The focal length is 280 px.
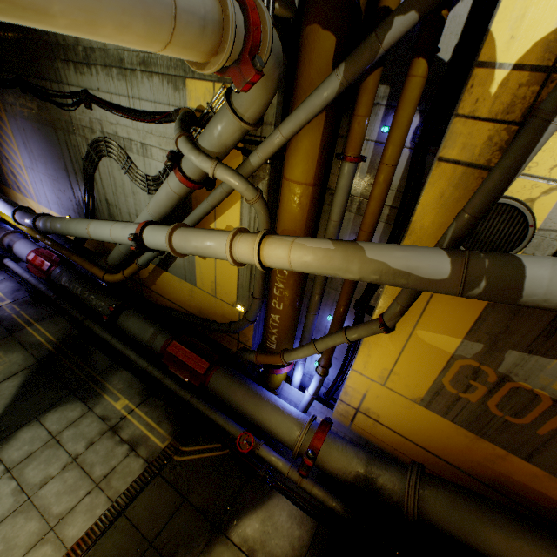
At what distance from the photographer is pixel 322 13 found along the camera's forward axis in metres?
3.23

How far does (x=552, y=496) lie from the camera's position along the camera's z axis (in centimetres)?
456

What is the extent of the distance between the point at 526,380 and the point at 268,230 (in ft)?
14.2

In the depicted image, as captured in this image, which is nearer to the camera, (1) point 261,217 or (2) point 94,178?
(1) point 261,217

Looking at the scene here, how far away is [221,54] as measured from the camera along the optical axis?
2303 millimetres

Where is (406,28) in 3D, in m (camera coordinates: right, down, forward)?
(1.30, -2.55, 2.84)

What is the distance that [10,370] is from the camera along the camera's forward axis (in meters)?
6.88

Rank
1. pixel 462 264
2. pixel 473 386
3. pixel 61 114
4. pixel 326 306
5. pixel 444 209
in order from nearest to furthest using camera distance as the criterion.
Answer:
pixel 462 264 → pixel 444 209 → pixel 473 386 → pixel 326 306 → pixel 61 114

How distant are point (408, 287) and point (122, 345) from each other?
24.1ft

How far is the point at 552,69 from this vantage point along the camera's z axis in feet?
8.81

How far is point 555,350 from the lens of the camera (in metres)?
3.66

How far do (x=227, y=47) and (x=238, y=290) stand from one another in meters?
4.79

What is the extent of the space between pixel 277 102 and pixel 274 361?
4.71 meters

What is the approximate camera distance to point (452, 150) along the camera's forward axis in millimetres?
3348

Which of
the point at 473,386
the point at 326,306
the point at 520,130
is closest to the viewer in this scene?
the point at 520,130

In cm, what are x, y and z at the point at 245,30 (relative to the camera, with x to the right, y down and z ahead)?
(-28, -212, 238)

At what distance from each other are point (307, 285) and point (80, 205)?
7785 millimetres

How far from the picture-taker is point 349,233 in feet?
16.3

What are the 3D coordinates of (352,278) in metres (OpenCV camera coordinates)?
(0.92, -0.01, 3.44)

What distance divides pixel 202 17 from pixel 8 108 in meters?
10.6

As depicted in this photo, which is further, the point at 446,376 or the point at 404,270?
the point at 446,376

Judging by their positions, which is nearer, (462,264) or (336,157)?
(462,264)

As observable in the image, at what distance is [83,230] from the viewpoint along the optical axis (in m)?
6.67
